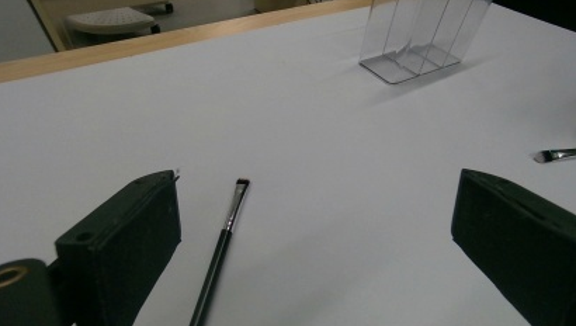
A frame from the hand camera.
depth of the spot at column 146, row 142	26cm
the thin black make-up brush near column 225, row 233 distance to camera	20cm
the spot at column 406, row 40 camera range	30cm
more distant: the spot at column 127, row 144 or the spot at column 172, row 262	the spot at column 127, row 144
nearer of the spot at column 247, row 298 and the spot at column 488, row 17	the spot at column 247, row 298
